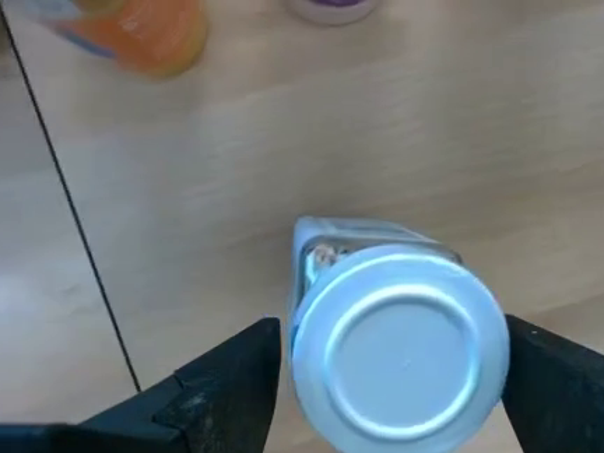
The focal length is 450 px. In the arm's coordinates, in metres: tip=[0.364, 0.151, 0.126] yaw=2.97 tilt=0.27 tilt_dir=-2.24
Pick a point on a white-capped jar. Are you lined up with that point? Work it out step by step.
White-capped jar: pixel (399, 354)
Where the gripper would land: (380, 334)
Error right in the picture ≈ -0.001 m
Error up in the picture ≈ 0.003 m
Picture right, in the arm's axes = (cos(yaw), sin(yaw)) = (cos(2.97), sin(2.97)) = (-0.985, 0.171)
Picture up, in the arm's axes = (-sin(yaw), cos(yaw)) = (-0.171, -0.985)
Move = error right * picture right + error up * picture up = -0.001 * (-0.985, 0.171) + 0.003 * (-0.171, -0.985) = (0.000, -0.003) m
Goal = tip + move = (0.364, 0.151) + (0.000, -0.003) = (0.364, 0.148) m
Length of the move = sqrt(0.000^2 + (-0.003)^2) = 0.003 m
Lined up (within 0.02 m)? 0.003 < 0.02, so yes
